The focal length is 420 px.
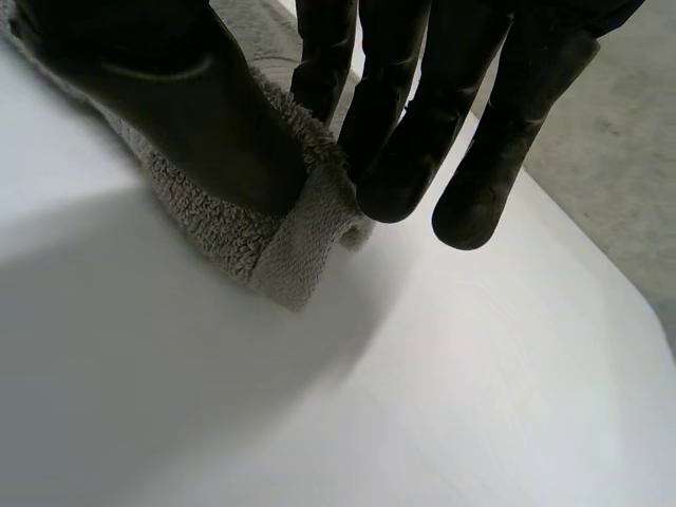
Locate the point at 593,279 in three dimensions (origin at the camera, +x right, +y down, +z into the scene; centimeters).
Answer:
(30.2, 3.4, 48.2)

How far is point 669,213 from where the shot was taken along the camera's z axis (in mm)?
533

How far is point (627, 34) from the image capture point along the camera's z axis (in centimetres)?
49.4

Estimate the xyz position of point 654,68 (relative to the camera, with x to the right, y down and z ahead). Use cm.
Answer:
(38.2, -21.7, 49.3)

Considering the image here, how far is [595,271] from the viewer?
504 millimetres

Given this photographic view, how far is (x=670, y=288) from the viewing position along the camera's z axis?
21.97 inches

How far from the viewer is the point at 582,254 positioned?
51.7 cm

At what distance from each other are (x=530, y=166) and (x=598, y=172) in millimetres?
84

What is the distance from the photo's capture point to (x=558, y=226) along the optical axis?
522 mm

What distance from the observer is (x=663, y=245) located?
54.6 cm

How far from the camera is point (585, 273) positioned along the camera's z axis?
482 millimetres

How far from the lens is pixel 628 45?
0.50 meters

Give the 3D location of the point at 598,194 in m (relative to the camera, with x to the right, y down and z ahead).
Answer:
(0.360, -0.075, 0.562)

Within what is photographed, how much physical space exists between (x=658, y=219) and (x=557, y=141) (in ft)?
0.54
